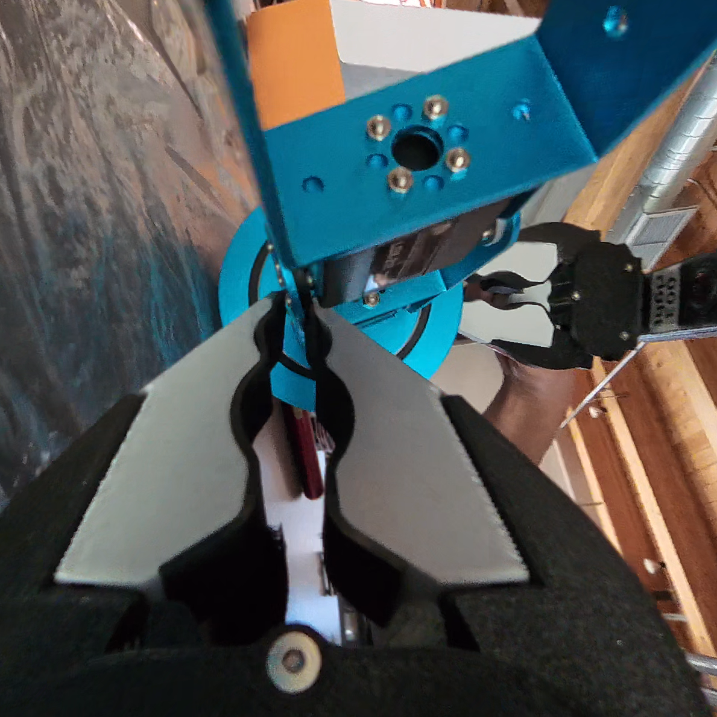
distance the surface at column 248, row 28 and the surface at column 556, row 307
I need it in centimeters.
40.0 centimeters.

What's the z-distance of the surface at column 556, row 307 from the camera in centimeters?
33.1 centimeters.

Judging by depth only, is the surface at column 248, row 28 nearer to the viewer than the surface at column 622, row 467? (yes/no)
Yes.

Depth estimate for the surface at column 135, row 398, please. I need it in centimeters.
8.9 centimeters.

